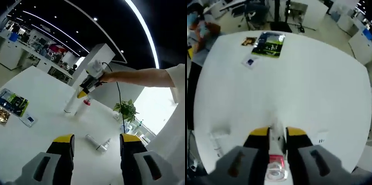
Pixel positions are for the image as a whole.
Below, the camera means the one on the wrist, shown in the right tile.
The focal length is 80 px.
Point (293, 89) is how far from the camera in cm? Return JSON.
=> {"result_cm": 27.2}
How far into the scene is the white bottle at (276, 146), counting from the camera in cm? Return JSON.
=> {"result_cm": 23.0}
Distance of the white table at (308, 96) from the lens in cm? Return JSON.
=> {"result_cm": 27.1}
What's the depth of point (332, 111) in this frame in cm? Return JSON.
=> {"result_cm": 26.8}
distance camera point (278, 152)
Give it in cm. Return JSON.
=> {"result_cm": 22.6}
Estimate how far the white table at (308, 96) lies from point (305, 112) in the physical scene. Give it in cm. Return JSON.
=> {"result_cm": 5.6}
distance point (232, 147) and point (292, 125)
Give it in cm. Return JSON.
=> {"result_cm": 24.5}
